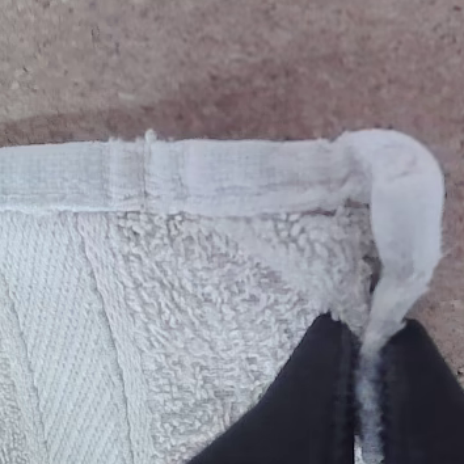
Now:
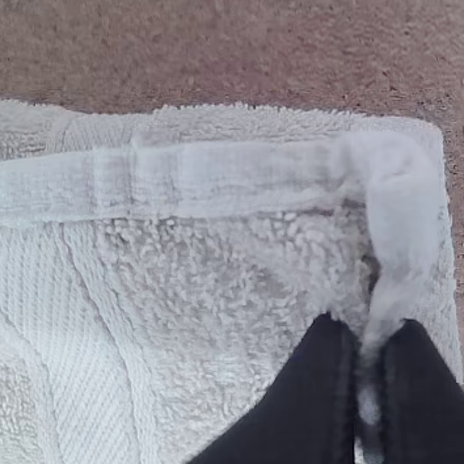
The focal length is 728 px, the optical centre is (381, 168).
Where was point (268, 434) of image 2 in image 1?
on the gripper
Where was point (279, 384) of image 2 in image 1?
on the gripper
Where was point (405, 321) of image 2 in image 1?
on the gripper
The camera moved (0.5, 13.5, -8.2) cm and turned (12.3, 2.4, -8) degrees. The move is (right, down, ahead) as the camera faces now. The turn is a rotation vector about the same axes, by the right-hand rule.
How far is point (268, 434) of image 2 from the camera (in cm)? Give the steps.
Match in image 1: it moves with the camera, so can't triangulate
Depth by eye ≈ 5.8 cm
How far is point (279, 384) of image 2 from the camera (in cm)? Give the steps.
Match in image 1: it moves with the camera, so can't triangulate
Depth by eye ≈ 7.0 cm
